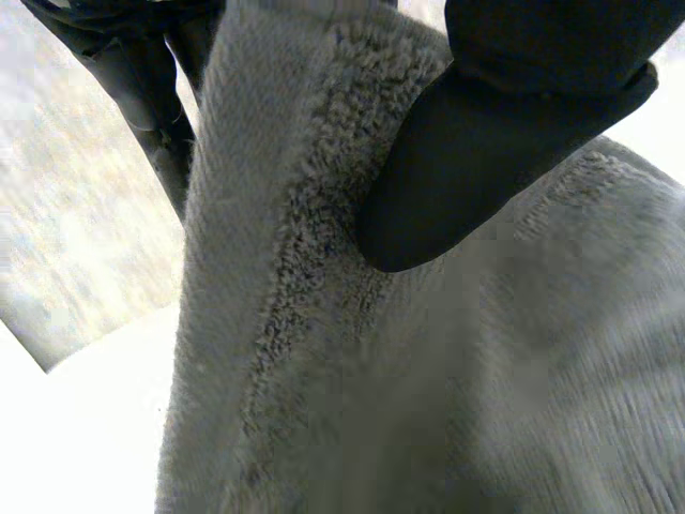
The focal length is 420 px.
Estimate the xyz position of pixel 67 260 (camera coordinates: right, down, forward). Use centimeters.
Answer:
(-39.4, 0.0, 59.6)

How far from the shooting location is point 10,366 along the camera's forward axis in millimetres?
561

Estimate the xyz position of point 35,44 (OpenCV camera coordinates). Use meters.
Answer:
(-0.382, -0.268, 0.517)

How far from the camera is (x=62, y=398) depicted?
497mm

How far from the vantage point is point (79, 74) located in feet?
1.76

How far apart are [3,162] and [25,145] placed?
3.6cm

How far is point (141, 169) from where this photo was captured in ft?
1.92

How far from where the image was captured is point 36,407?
1.670 feet

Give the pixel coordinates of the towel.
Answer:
(428, 375)

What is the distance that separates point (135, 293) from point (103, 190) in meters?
0.16

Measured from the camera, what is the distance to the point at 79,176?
56.9 cm

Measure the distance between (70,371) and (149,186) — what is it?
27.7 cm

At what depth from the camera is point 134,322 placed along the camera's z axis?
0.64 meters

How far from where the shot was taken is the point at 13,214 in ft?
1.85

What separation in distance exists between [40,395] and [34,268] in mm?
177
